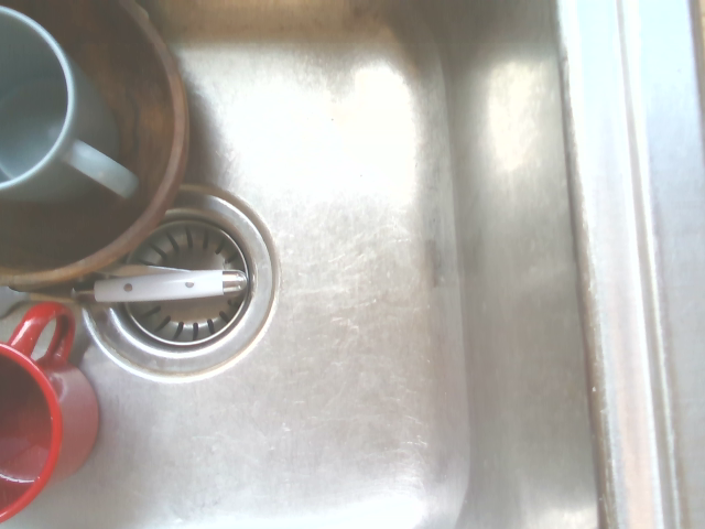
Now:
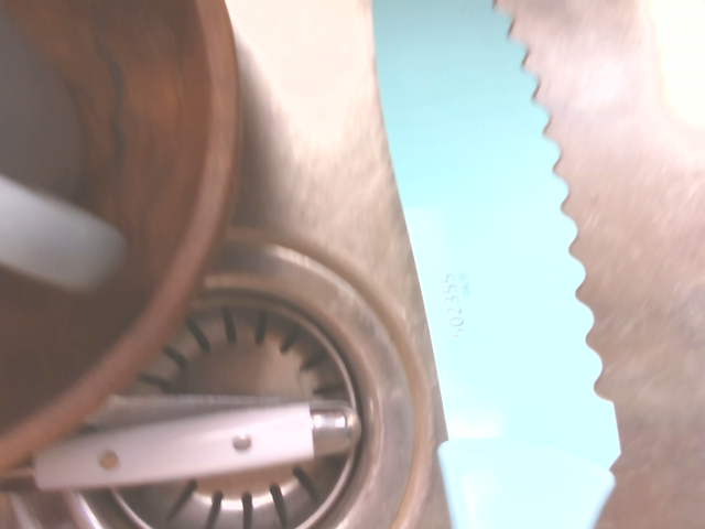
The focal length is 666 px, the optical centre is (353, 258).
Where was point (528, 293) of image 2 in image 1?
[327, 219]
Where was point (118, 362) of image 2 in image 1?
[133, 228]
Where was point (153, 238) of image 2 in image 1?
[150, 186]
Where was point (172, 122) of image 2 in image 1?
[161, 133]
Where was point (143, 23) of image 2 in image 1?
[149, 88]
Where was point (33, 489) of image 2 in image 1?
[93, 302]
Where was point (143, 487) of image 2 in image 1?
[143, 311]
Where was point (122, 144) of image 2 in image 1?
[138, 143]
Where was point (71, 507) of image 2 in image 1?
[107, 315]
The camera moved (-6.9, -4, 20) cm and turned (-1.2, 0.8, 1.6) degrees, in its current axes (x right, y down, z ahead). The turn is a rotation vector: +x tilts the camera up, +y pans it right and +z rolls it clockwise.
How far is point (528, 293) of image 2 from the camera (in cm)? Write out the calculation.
Match in image 1: (327, 219)
Lens distortion: small
With the camera's turn undone = (327, 219) rotated by (1.2, -0.8, -1.6) degrees = (316, 206)
Disparity in x = 316 - 528 = -212 px
Pixels from centre = 316 - 353 = -37 px
Depth = (focal length * move right - pixels from centre * move ahead) / disparity = (666 * (-6.9) - (-37) * 20) / (-212) = (-4595.4 - (-740)) / (-212) = -3855.4 / (-212) = 18.2 cm
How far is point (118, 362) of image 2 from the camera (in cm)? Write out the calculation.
Match in image 1: (133, 228)
Lens distortion: small
With the camera's turn undone = (133, 228) rotated by (1.2, -0.8, -1.6) degrees = (121, 220)
Disparity in y = 220 - 362 = -142 px
Pixels from centre = 220 - 258 = -38 px
Depth = (focal length * move down - pixels from centre * move ahead) / disparity = (666 * (-4) - (-38) * 20) / (-142) = (-2664 - (-760)) / (-142) = -1904 / (-142) = 13.4 cm
